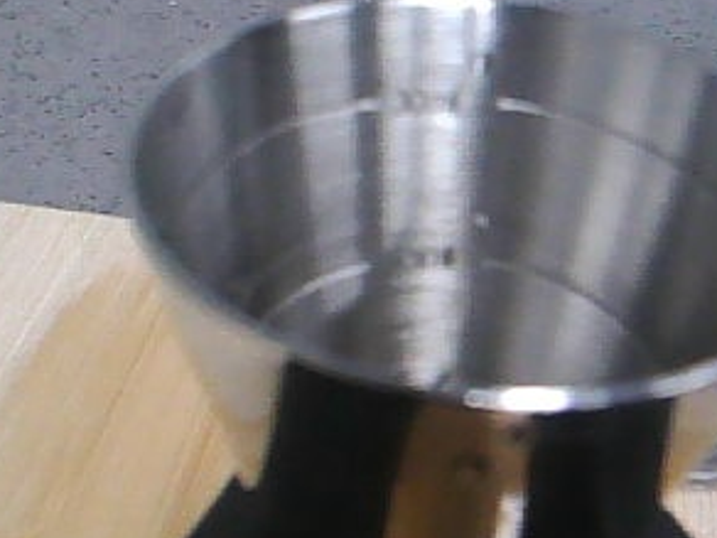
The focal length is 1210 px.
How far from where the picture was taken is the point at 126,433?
24.3 cm

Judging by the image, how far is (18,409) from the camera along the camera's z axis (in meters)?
0.246

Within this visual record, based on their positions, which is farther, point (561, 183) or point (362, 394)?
point (561, 183)

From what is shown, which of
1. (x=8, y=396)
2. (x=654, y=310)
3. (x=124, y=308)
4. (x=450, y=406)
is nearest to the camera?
(x=450, y=406)

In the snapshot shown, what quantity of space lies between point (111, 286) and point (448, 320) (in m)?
0.181

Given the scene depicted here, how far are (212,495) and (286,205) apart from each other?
14.2 cm

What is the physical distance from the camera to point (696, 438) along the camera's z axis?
0.241ft

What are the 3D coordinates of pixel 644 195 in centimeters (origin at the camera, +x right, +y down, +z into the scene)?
(2.3, -0.6, 9.8)

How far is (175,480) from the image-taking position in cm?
23.3

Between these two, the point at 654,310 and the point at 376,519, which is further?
the point at 654,310

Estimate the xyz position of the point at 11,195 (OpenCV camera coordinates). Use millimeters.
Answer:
(-94, -20, 337)

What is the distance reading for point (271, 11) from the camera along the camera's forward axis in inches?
17.50

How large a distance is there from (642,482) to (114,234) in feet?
0.763

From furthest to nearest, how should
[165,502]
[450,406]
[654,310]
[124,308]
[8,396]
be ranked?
[124,308] → [8,396] → [165,502] → [654,310] → [450,406]

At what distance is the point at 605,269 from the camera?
0.102m

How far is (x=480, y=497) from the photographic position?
7.1cm

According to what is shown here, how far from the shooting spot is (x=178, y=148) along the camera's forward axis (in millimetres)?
88

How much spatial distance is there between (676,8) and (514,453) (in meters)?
0.429

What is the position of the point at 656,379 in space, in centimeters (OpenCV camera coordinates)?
(1.7, 0.6, 6.8)

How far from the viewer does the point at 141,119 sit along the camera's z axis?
8.3 centimetres

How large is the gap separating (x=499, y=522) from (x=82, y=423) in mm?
182

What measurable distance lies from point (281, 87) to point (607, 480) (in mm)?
41

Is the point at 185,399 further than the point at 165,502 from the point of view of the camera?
Yes
